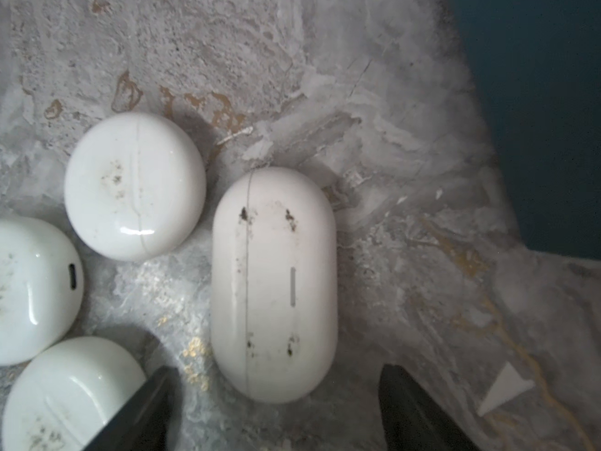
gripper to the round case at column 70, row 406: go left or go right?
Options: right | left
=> left
